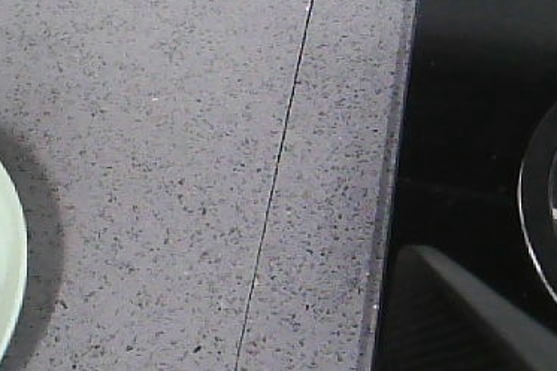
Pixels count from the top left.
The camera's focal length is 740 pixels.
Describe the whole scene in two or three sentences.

A grey, speckled countertop with a thin dark line running down it fills most of the view. On the right is a glossy black surface with part of a shiny ring-edged round object on it, and a dark ridged gripper finger reaches in at the bottom. The curved edge of a pale, round dish shows at the far left.

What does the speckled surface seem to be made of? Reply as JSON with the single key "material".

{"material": "stone or stone-like composite"}

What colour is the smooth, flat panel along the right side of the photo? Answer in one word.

Black

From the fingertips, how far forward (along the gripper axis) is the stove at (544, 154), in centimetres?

23.9

